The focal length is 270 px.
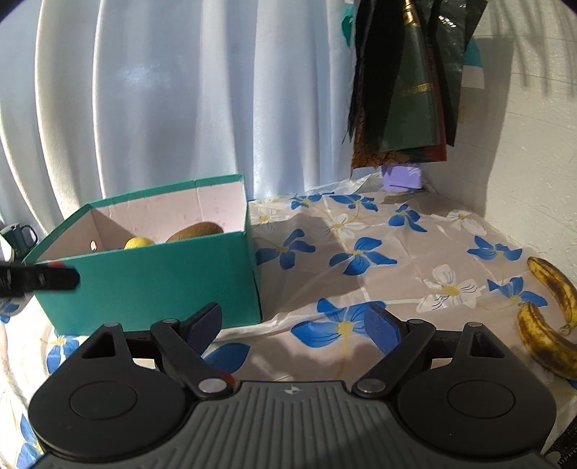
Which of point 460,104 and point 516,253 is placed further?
point 460,104

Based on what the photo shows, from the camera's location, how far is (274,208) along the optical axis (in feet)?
1.765

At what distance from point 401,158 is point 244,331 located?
0.348 m

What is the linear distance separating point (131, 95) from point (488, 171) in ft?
2.331

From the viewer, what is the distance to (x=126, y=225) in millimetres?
390

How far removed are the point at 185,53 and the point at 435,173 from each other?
610 mm

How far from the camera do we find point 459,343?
69mm

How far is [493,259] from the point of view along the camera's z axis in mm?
326

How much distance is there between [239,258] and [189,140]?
15.20 inches

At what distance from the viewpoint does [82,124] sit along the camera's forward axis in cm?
38.4

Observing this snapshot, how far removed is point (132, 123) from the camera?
0.426 m

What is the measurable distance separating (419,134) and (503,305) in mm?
250

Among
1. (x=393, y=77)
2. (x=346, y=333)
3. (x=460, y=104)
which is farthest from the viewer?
(x=460, y=104)

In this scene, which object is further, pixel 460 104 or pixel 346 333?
pixel 460 104

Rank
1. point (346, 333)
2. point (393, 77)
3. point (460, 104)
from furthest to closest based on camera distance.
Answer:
1. point (460, 104)
2. point (393, 77)
3. point (346, 333)

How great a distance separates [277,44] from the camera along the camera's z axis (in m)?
0.430

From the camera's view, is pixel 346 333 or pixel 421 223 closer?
pixel 346 333

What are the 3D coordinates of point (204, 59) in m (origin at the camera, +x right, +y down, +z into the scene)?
(-0.172, -0.362, 0.421)

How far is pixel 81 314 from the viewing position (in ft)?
0.724

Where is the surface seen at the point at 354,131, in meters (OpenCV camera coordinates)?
(0.094, -0.167, 0.373)

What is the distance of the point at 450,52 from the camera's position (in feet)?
0.840

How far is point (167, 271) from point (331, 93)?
1.604 feet

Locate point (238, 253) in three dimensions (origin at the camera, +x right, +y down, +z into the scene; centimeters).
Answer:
(-4.5, 0.9, 22.8)
